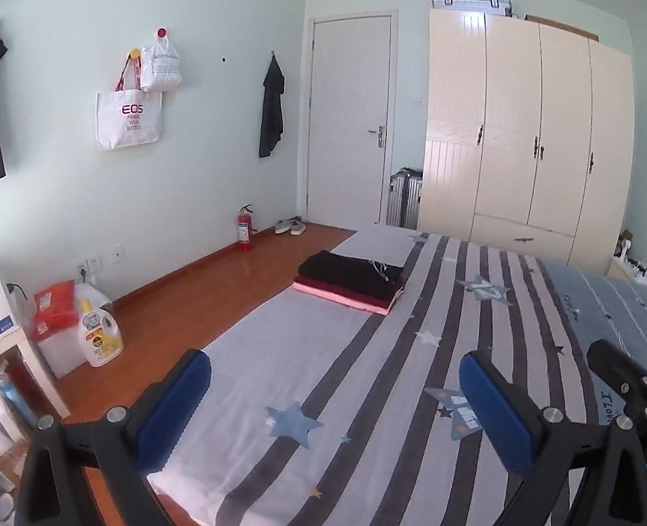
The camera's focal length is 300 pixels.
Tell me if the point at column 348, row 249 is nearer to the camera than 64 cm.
No.
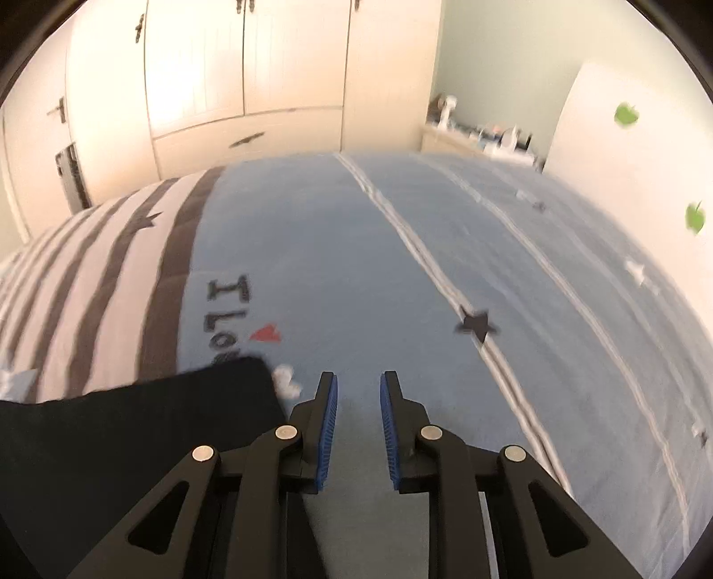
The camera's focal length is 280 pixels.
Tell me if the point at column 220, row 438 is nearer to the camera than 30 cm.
Yes.
